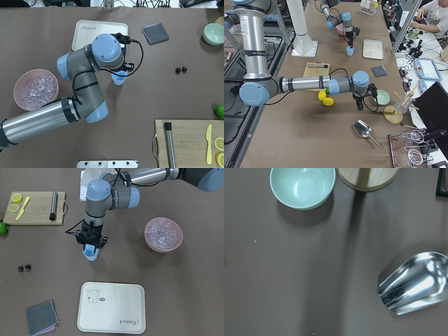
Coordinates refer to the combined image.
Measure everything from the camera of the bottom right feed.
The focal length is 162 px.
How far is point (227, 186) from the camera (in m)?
0.399
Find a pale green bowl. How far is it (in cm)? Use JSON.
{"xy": [302, 185], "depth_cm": 37.2}
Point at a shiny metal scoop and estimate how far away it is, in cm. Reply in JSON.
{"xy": [414, 284], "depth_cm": 31.9}
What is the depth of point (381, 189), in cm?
36.3
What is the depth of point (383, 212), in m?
0.358
